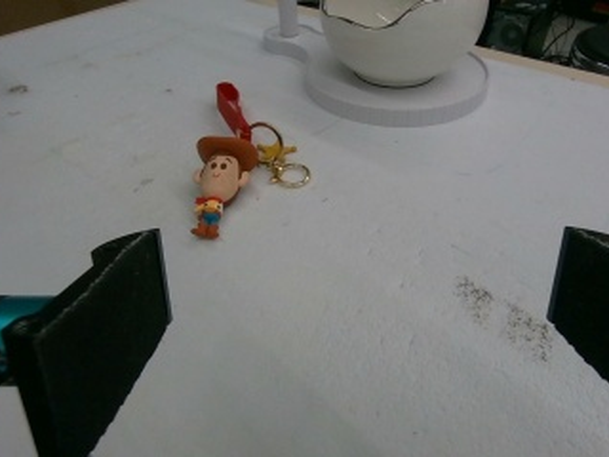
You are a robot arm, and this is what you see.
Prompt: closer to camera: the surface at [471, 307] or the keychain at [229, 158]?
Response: The surface at [471, 307]

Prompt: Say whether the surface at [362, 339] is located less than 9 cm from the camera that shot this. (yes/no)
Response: No

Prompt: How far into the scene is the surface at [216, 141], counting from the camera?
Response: Approx. 26.5 cm

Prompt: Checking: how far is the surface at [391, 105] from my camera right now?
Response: Approx. 32.4 cm

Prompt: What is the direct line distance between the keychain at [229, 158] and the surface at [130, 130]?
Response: Approx. 12.9 cm

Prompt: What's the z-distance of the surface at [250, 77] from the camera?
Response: Approx. 40.6 cm

